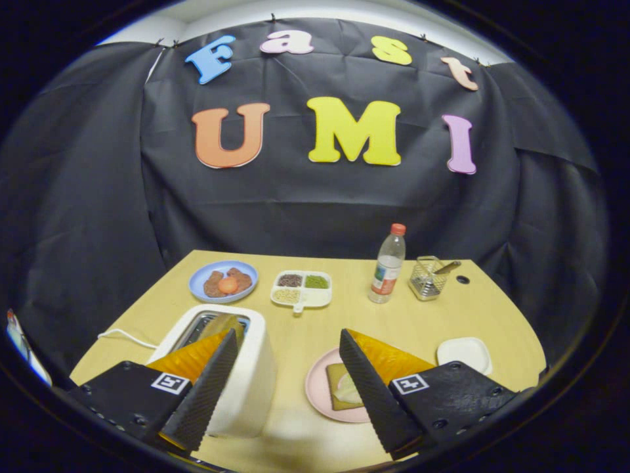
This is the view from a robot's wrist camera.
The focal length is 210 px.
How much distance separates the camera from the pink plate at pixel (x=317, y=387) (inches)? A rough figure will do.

10 in.

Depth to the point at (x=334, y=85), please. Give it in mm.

610 mm.

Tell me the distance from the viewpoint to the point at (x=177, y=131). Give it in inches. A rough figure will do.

24 in.

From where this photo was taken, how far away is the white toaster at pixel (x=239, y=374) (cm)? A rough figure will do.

16 cm.

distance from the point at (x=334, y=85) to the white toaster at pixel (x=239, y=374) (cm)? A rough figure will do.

96 cm.

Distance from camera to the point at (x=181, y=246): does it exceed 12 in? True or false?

True.

